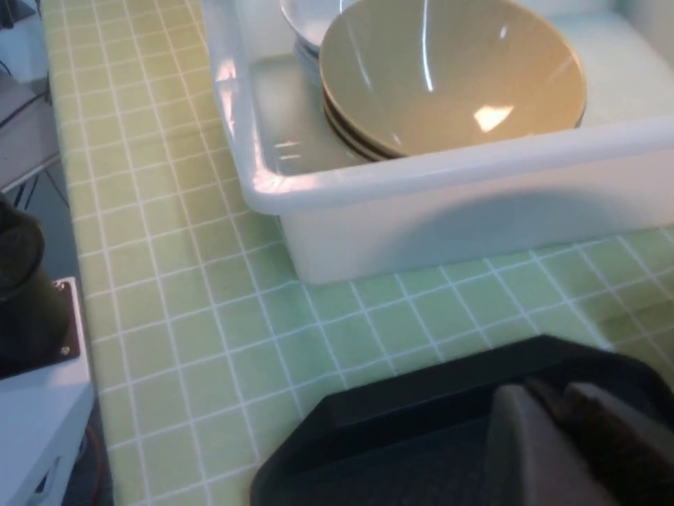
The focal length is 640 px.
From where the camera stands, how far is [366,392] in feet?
1.469

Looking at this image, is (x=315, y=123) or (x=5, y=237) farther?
(x=315, y=123)

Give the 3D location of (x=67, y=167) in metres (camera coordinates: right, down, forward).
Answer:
(-0.274, -0.087, 0.642)

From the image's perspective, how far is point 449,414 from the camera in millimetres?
457

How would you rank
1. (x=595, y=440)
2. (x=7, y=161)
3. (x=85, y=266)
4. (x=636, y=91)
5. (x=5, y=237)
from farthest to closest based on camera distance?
(x=7, y=161)
(x=636, y=91)
(x=85, y=266)
(x=5, y=237)
(x=595, y=440)

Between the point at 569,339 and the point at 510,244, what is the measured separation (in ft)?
0.298

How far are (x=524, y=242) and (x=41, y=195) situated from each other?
2.215ft

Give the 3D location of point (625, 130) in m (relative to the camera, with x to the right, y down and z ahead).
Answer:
(0.193, -0.082, 0.438)

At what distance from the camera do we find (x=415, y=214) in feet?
1.554

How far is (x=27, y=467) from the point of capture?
49.4 centimetres

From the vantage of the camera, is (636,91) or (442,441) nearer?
(442,441)

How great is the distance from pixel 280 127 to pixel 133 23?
29.0cm

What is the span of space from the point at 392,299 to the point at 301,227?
119 millimetres

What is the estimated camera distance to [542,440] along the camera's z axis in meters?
0.091

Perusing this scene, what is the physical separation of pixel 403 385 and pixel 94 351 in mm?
250

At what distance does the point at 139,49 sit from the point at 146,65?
0.034m

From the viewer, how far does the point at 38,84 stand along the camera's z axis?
95.8cm

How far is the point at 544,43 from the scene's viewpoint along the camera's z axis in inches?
22.75

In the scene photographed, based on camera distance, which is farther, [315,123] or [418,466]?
[315,123]

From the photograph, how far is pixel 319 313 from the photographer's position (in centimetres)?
52.7

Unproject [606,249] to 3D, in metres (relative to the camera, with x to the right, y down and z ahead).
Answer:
(0.234, -0.003, 0.563)

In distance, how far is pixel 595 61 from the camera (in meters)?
0.732

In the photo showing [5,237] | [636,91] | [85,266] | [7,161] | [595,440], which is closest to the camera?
[595,440]
